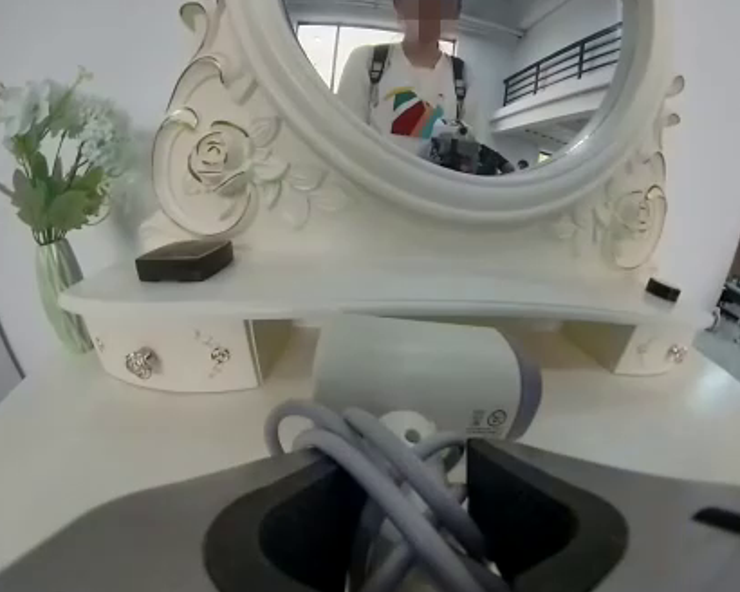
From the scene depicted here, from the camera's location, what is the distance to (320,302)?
181 mm

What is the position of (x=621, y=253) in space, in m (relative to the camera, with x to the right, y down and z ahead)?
(0.351, -0.064, 0.286)

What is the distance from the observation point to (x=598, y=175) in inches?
9.43

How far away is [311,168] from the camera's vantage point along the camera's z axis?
25.8 cm

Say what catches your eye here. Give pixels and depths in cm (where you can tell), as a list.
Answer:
- shelf (374, 293): 20.0 cm
- hair dryer (419, 374): 10.9 cm
- grey cord (374, 464)
- glass vase (56, 293)
- oval mirror (452, 4)
- black box (183, 259): 19.2 cm

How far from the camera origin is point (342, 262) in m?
0.271

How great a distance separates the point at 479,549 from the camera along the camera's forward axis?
0.209 feet

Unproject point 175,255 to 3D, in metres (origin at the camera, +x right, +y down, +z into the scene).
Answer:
(-0.154, -0.032, 0.197)

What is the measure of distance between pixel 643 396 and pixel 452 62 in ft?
3.039

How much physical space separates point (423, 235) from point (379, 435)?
243 millimetres

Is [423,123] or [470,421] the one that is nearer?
[470,421]

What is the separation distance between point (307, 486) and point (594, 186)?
1.253 feet

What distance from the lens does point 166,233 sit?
0.268m

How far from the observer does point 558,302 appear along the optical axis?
0.655 ft

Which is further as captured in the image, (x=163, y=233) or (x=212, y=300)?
(x=163, y=233)

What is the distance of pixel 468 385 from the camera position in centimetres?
10.9

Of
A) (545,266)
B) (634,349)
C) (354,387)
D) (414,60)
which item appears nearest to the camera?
(354,387)

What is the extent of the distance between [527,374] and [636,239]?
35.7 centimetres
